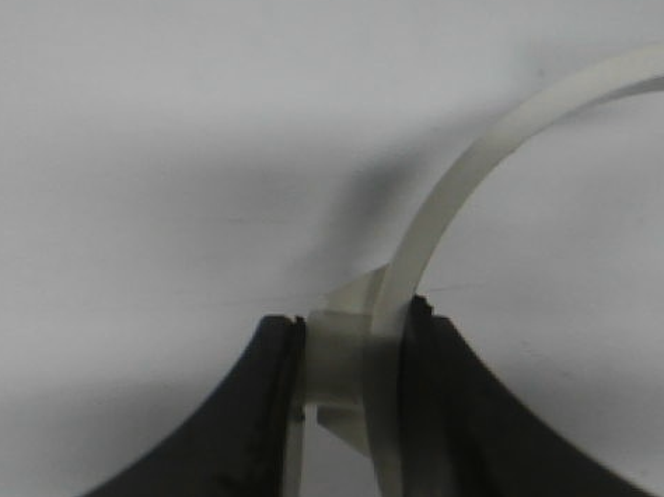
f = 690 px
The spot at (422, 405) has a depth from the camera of 10.4 cm.
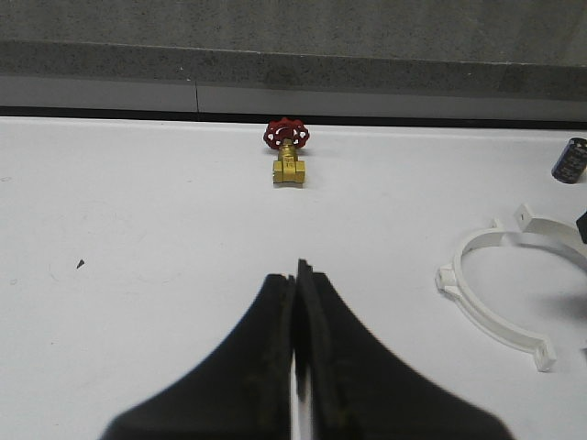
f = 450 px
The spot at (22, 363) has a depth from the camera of 32.4 cm.
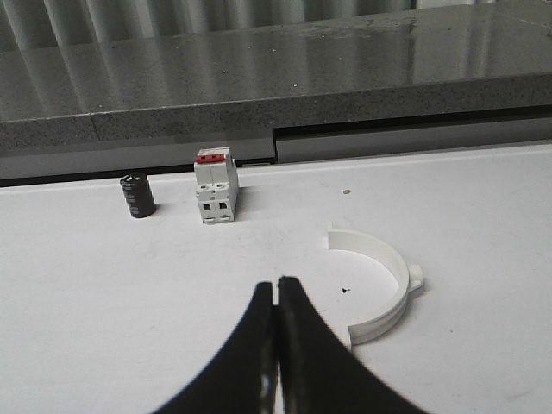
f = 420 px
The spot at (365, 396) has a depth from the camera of 6.3 cm.
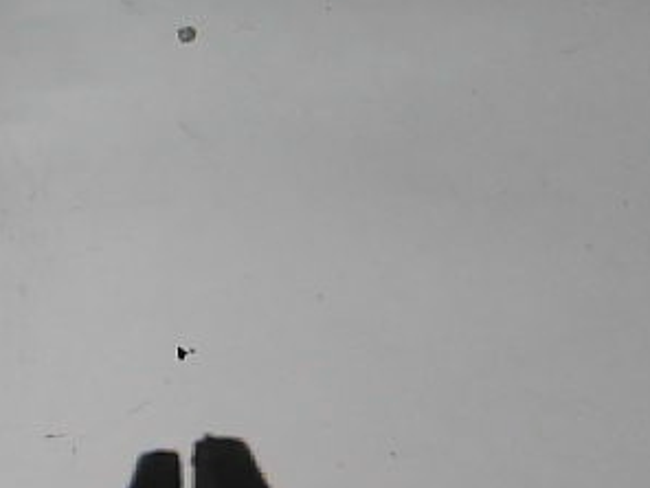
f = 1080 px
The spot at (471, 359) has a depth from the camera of 42.9 cm.
